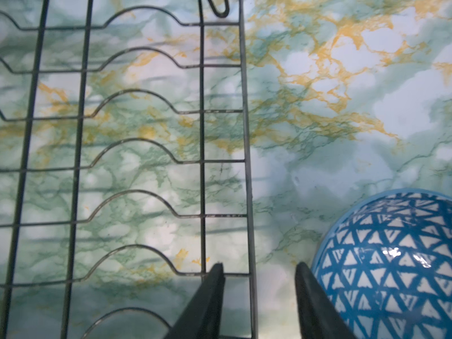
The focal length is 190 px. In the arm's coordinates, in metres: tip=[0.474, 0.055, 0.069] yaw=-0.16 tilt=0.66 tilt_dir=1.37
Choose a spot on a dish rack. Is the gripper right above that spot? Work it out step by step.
Dish rack: at (41, 30)
Going straight down, the gripper lands at: (253, 250)
Gap right in the image ≈ -0.187 m
Gap up in the image ≈ 0.170 m
Image right, in the arm's axes = (cos(yaw), sin(yaw)) = (cos(-0.16), sin(-0.16)) = (0.987, -0.159)
Image up, in the arm's axes = (-sin(yaw), cos(yaw)) = (0.159, 0.987)
Move = gap right * image right + gap up * image up = -0.187 * (0.987, -0.159) + 0.170 * (0.159, 0.987) = (-0.158, 0.198) m
Goal = tip + move = (0.474, 0.055) + (-0.158, 0.198) = (0.316, 0.253) m
Length of the move = sqrt((-0.158)^2 + 0.198^2) = 0.253 m
Lined up (within 0.02 m)? 0.253 >= 0.02, so no
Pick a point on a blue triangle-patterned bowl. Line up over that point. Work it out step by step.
Blue triangle-patterned bowl: at (414, 264)
Going straight down, the gripper lands at: (253, 250)
Gap right in the image ≈ 0.126 m
Gap up in the image ≈ -0.010 m
Image right, in the arm's axes = (cos(yaw), sin(yaw)) = (cos(-0.16), sin(-0.16)) = (0.987, -0.159)
Image up, in the arm's axes = (-sin(yaw), cos(yaw)) = (0.159, 0.987)
Move = gap right * image right + gap up * image up = 0.126 * (0.987, -0.159) + (-0.010) * (0.159, 0.987) = (0.123, -0.030) m
Goal = tip + move = (0.474, 0.055) + (0.123, -0.030) = (0.597, 0.025) m
Length of the move = sqrt(0.123^2 + (-0.030)^2) = 0.127 m
Lined up before the move (within 0.02 m)? 0.127 >= 0.02, so no
